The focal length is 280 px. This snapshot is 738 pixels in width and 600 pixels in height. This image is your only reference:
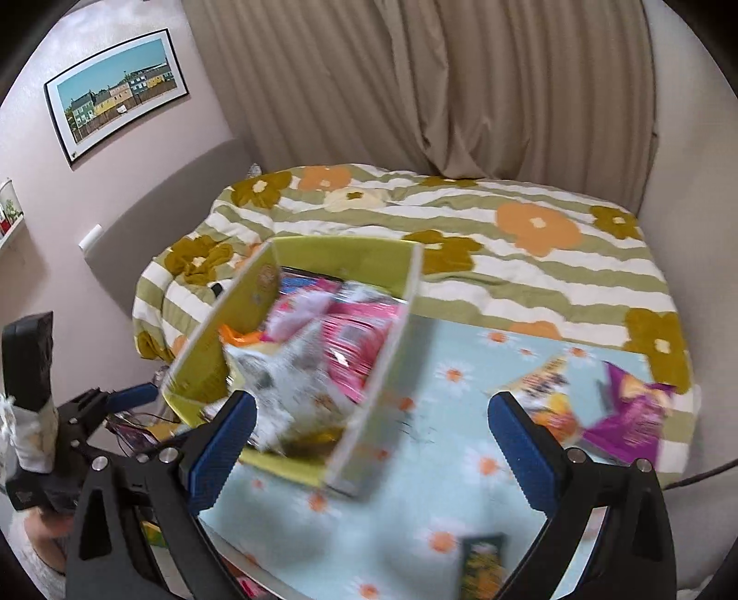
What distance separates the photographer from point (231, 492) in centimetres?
29.9

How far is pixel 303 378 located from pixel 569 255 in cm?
81.5

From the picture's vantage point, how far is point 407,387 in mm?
363

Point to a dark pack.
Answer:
(485, 563)

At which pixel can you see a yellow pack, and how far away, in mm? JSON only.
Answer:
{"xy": [544, 383], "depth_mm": 255}

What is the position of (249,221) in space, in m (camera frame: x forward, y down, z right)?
(1.058, -0.392, -0.504)

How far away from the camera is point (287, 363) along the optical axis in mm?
258

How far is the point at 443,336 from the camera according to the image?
15.98 inches

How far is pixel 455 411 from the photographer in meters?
0.326

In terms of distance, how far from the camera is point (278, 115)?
1.153m

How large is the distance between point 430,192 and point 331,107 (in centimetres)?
68.3

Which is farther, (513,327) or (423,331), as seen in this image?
(513,327)

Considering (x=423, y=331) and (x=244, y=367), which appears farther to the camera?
(x=423, y=331)

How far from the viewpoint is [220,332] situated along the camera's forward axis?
362 mm

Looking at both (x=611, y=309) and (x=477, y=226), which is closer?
(x=611, y=309)

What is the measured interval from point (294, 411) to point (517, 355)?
0.301 m

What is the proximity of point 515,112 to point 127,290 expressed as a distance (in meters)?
1.796

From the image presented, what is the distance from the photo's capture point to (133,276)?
35.30 inches

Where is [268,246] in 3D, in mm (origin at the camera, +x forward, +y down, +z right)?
(431, -113, -166)
